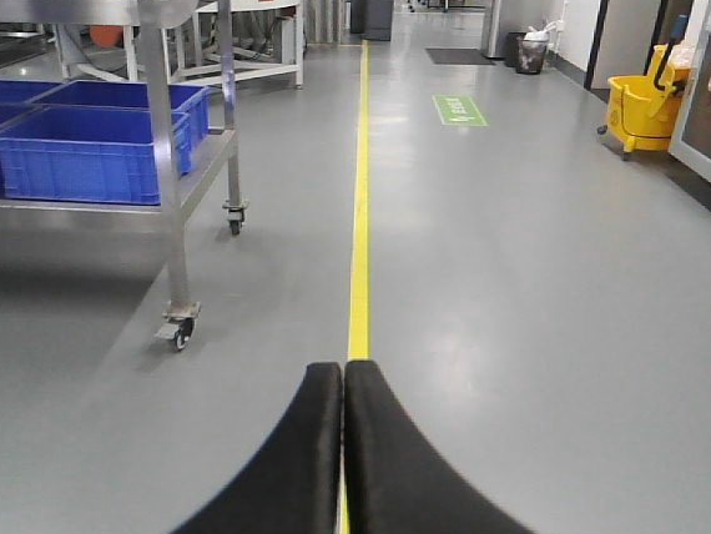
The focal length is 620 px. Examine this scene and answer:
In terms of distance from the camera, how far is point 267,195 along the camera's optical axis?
2.581 metres

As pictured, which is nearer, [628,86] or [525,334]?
[525,334]

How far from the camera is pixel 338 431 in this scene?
2.75 inches

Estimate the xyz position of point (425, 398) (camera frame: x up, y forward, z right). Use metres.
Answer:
(-0.334, 1.582, 0.179)

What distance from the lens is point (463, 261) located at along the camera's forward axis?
7.392ft

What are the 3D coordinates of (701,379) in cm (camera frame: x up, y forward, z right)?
(-30.4, 171.2, 93.1)

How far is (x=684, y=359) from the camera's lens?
5.867 ft

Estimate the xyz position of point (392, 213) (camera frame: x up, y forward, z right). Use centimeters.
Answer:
(21.0, 244.3, 14.6)

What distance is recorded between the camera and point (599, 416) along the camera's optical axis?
156.3 centimetres

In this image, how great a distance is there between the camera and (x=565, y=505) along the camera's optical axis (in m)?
1.311

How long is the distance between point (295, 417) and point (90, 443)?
1327 mm

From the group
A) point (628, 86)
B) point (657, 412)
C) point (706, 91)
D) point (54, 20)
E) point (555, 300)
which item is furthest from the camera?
point (628, 86)

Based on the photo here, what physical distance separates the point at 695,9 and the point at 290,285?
271.1 centimetres

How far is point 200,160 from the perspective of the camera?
1.714 metres

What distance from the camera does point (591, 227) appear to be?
2.565 meters

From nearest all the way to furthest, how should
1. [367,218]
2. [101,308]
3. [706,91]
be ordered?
[101,308], [367,218], [706,91]

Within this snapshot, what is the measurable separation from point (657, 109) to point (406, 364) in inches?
87.14

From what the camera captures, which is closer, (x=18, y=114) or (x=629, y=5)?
(x=18, y=114)

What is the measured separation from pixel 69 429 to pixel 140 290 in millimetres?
595

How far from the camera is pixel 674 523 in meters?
1.289

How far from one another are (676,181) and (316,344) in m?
2.298

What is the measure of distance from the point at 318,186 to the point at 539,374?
1.359 m

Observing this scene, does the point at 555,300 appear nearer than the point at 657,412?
No
